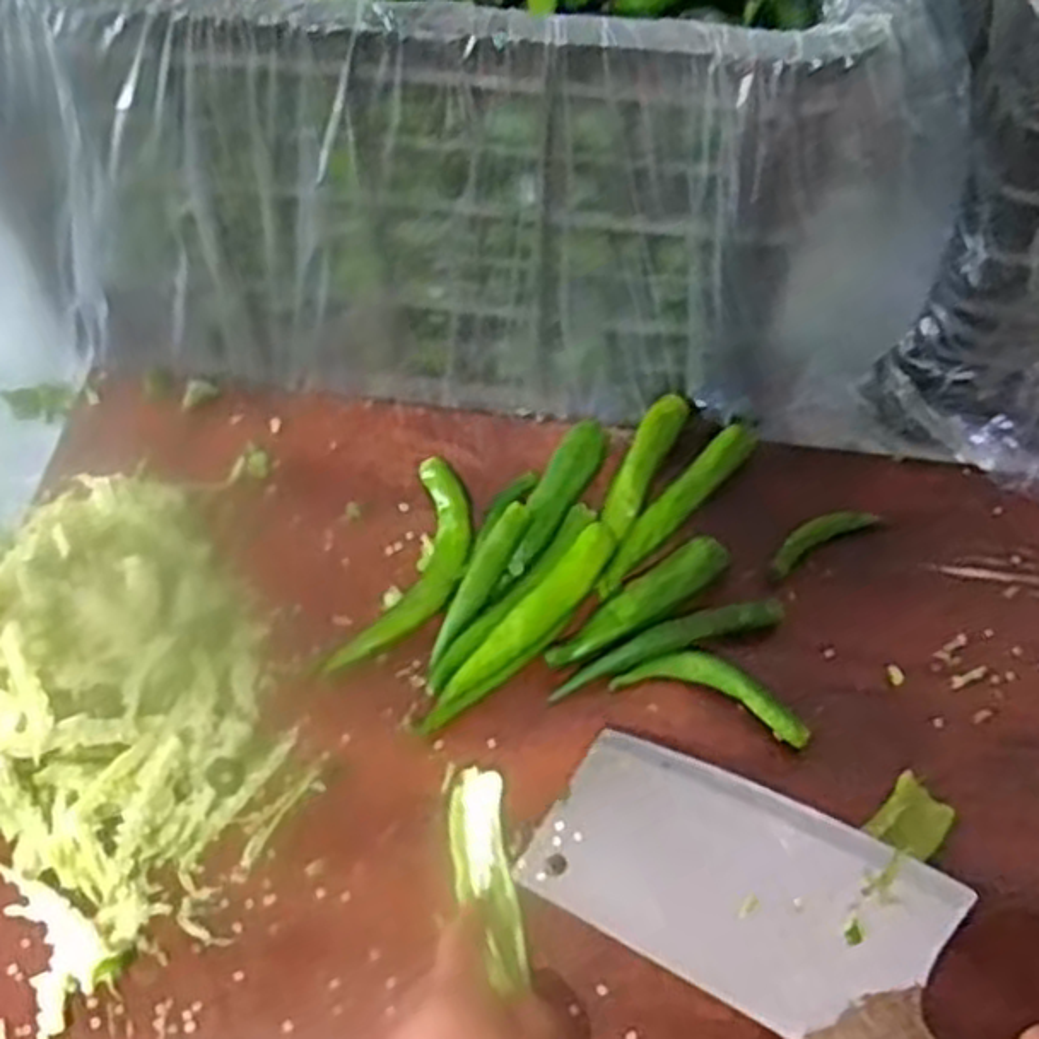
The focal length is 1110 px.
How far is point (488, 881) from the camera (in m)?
0.510
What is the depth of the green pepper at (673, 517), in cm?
61.0
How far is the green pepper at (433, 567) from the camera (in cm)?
59.1
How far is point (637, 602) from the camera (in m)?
0.566
